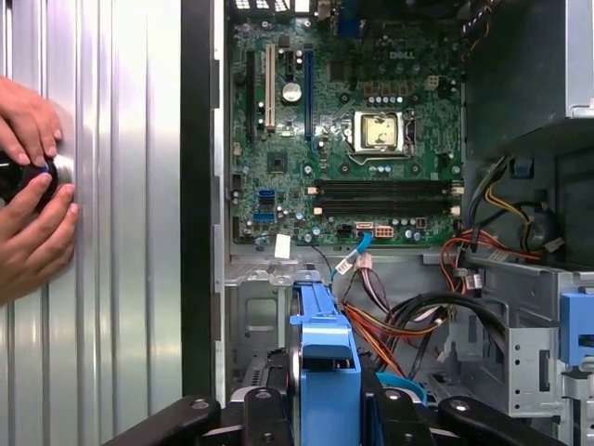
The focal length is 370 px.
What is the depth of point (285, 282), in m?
0.25
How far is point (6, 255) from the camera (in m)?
0.36
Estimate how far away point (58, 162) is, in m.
0.40
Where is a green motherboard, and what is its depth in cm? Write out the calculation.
Location: (353, 139)
Opposite edges: (346, 39), (346, 243)
Size in pixels = 243 - 39 = 204 px
Real size ~ 21.8 cm
Distance = focal length * real size / size in pixels = 370 * 21.8 / 204 = 39.5 cm
